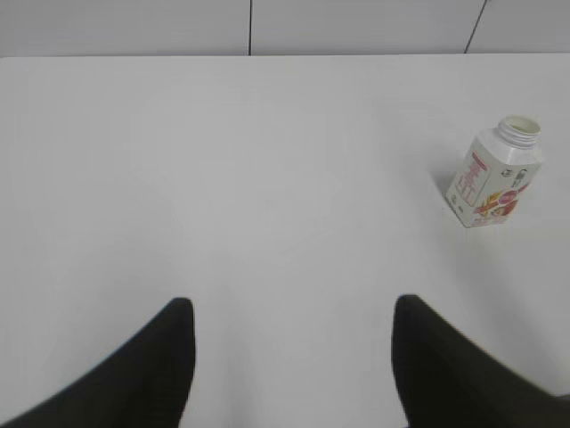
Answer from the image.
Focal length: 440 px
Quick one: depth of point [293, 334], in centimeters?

That's 37.1 cm.

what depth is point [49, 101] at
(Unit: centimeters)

About 59.7 cm from the camera.

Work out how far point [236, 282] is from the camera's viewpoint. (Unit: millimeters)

Roughly 405 mm from the viewpoint.

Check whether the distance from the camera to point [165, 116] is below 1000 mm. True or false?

True

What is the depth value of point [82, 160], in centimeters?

Its depth is about 51.3 cm.

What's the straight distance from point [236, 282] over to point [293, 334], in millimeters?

~73 mm

